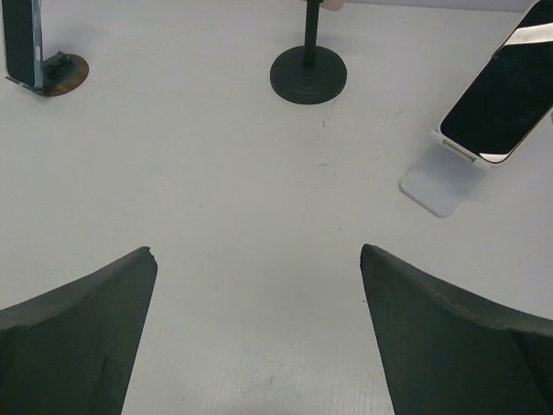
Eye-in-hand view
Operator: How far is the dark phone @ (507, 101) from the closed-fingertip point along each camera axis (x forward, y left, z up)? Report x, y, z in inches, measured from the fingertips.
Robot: [7.3, -9.3, 4.8]
